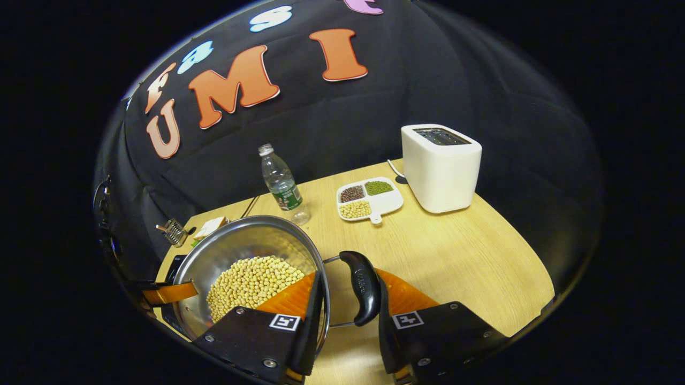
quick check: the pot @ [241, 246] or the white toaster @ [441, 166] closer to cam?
the pot
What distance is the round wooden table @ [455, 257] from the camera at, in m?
0.232 meters
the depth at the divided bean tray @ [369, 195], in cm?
42.0 centimeters
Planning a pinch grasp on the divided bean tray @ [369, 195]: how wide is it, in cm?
15.8 centimeters
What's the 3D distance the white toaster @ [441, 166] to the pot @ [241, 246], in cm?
35.9 centimeters
